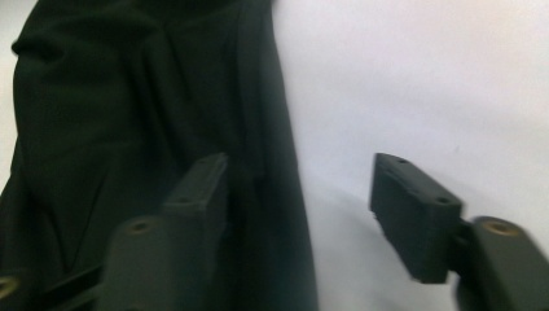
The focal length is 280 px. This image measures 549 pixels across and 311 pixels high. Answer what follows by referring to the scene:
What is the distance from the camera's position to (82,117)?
16.5 centimetres

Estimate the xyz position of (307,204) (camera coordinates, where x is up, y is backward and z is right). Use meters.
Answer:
(-0.021, -0.121, 0.014)

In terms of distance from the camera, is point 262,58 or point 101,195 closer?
point 101,195

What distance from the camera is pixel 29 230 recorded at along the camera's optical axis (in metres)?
0.128

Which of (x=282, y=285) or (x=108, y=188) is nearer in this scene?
(x=282, y=285)

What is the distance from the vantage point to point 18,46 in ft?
0.616

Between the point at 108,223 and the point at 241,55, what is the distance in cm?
11.3

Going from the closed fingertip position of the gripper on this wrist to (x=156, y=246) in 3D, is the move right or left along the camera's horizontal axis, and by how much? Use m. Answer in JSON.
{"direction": "left", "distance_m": 0.034}

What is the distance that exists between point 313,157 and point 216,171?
0.203 ft

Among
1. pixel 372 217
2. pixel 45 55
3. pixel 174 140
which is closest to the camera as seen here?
pixel 372 217

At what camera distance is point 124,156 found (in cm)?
15.0

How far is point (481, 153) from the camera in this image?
0.419 ft

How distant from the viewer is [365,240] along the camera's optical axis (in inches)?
4.54

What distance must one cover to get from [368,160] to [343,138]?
16mm

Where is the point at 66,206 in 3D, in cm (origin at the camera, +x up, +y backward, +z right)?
(-2.4, -13.2, -9.8)

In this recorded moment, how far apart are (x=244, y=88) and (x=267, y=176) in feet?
0.185

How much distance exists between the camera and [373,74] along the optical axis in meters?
0.156

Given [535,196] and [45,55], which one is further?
[45,55]

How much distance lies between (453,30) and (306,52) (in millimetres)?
87

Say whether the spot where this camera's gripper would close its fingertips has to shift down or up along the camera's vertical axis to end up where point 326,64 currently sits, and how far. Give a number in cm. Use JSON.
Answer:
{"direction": "up", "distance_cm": 5.9}

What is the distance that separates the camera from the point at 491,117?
135 mm

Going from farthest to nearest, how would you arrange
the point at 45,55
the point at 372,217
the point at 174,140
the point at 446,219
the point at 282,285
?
the point at 45,55 → the point at 174,140 → the point at 372,217 → the point at 282,285 → the point at 446,219

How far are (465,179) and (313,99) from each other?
0.081 m

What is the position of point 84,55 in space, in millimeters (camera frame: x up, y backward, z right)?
(65, -180, -122)

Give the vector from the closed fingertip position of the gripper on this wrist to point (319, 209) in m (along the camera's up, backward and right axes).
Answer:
(-0.017, -0.013, 0.011)

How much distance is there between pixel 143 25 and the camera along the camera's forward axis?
18.6 centimetres

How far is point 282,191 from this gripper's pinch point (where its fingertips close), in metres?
0.013
